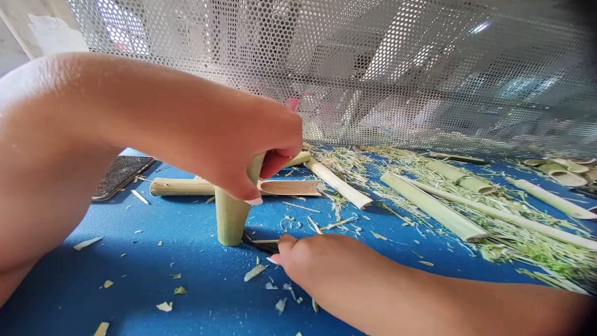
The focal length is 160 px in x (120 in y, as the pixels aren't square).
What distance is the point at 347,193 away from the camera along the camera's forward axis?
0.319m

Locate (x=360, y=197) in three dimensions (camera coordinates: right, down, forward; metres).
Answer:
(0.102, 0.068, 0.304)

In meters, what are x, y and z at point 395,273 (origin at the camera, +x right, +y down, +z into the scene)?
(0.063, 0.095, 0.126)

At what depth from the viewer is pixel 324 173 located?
1.209 feet

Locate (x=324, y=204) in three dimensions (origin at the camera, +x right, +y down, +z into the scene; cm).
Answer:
(4.2, 8.7, 29.7)

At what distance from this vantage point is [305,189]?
1.009 ft

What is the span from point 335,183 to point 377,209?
8.9 cm

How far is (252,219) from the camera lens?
220 mm

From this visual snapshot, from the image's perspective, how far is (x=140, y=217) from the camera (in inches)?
6.67

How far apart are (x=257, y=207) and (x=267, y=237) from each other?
0.061 metres

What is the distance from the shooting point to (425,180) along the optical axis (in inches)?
20.02

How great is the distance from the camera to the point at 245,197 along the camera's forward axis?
0.096m

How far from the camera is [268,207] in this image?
25.2 centimetres

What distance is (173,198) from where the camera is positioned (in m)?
0.213
